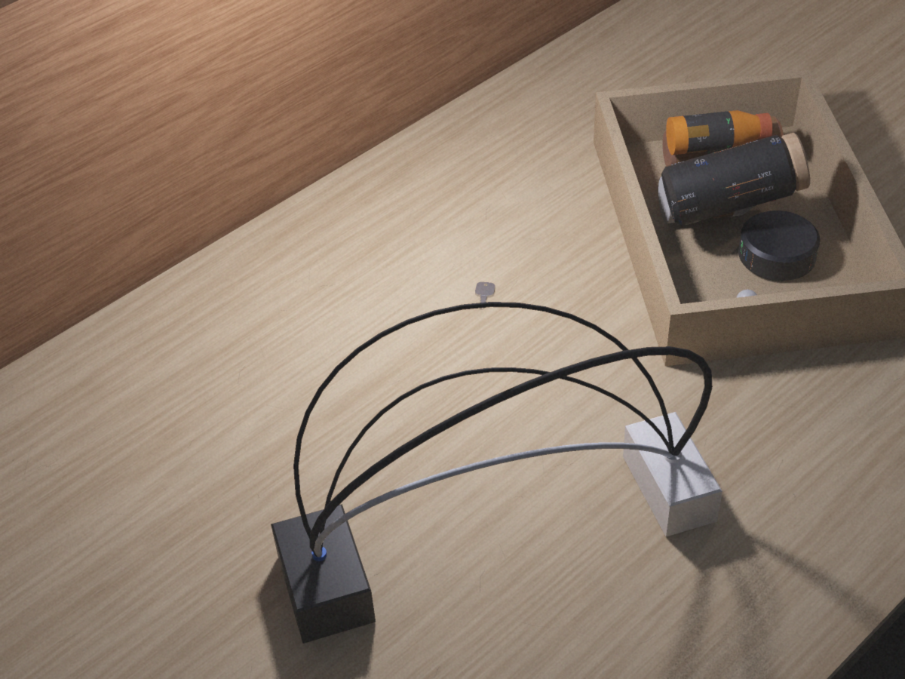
distance between the key at (484, 290) and the jar at (735, 178):
0.29 m
the jar at (735, 178) depth (from camera):
1.44 m
depth reading for the key at (484, 290):
1.48 m
estimated 3D distance, the can at (778, 245) to the bottle at (715, 130):
0.16 m
distance the spot at pixel (854, 187) to the spot at pixel (447, 13):
0.53 m
the spot at pixel (243, 626)-the can at (778, 245) closer to camera:
The spot at pixel (243, 626)
camera-to-bottle at (715, 130) distance:
1.53 m
